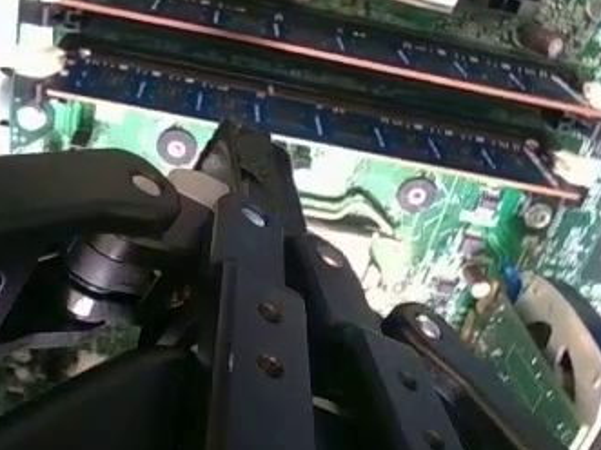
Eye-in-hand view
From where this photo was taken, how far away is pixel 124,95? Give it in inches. 6.9 inches.
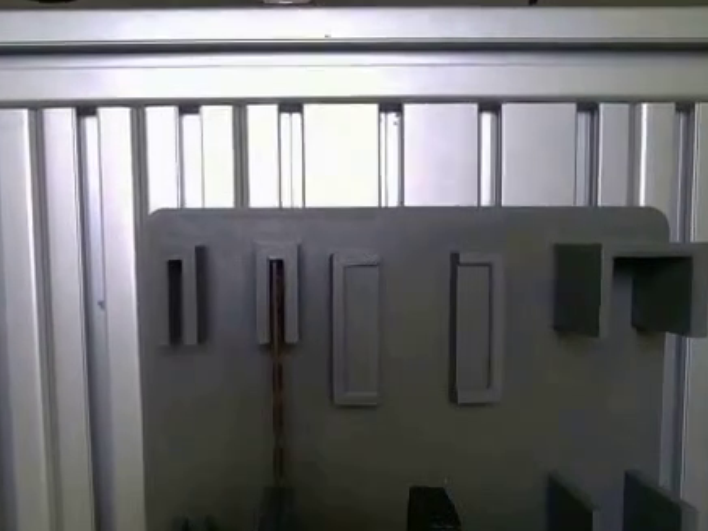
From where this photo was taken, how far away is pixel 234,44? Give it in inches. 9.8 inches.
